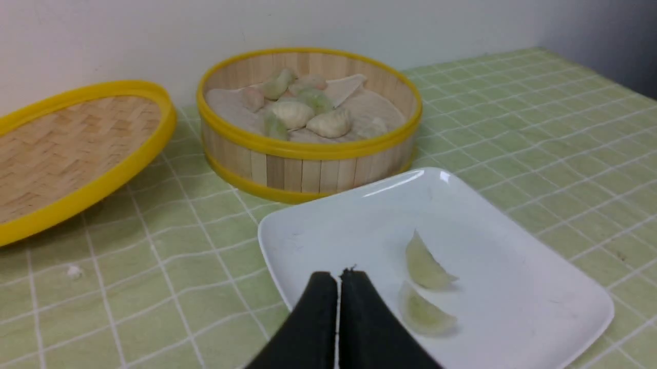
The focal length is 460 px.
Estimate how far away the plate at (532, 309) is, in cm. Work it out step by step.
Real size: about 27.8 cm
Opposite edges: (285, 209), (604, 329)
Size in the image = sqrt((604 - 285)^2 + (329 - 209)^2) = 341 px
Depth = focal length * real size / size in the image = 460 * 27.8 / 341 = 37.5 cm
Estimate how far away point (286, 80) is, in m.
0.611
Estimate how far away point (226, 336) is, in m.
0.348
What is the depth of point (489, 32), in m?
0.849
